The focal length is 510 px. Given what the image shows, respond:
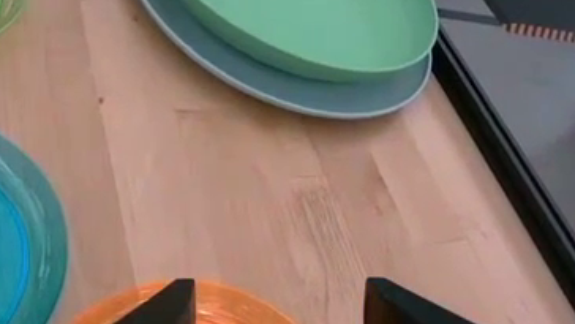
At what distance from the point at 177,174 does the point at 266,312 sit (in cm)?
9.6

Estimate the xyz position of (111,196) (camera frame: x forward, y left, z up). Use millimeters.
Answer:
(270, 96, -19)

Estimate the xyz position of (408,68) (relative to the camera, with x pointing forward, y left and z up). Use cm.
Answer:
(41.8, -9.1, 7.1)

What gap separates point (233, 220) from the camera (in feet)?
0.969

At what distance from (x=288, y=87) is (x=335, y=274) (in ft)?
0.428

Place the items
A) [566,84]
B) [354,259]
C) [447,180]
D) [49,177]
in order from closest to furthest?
1. [49,177]
2. [354,259]
3. [447,180]
4. [566,84]

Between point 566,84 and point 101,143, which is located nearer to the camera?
point 101,143

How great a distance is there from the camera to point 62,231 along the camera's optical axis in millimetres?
239

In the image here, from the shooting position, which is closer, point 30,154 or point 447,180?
point 30,154

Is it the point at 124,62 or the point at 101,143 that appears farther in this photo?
the point at 124,62

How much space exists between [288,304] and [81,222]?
119 millimetres

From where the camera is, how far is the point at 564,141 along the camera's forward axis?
7.531 ft

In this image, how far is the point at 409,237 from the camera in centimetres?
34.7

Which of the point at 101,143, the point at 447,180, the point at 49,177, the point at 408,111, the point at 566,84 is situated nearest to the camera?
the point at 49,177

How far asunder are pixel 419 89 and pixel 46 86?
273 millimetres

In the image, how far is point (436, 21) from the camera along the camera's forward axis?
441mm

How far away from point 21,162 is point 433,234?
26.3 centimetres

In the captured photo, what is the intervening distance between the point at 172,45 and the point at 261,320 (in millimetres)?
205

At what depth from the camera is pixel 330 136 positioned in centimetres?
37.5

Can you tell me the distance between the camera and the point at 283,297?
0.279 meters

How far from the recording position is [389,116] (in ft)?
1.365

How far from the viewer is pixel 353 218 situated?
33.6cm

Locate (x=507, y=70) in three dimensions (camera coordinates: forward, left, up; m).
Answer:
(2.459, -0.971, 0.400)
